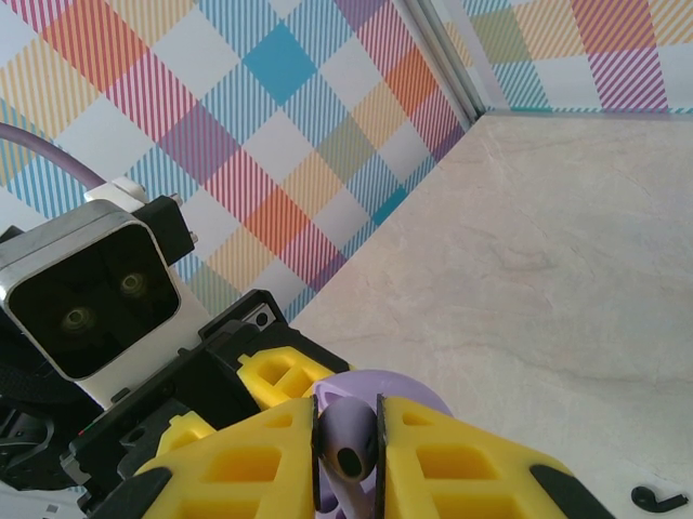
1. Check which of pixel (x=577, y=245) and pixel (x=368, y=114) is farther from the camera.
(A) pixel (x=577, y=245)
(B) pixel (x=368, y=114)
B
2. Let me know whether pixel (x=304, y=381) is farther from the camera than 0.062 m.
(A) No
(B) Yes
B
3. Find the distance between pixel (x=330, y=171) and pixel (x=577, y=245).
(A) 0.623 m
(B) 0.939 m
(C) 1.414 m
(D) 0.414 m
D
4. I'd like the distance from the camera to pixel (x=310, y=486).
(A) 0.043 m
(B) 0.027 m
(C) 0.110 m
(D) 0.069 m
D
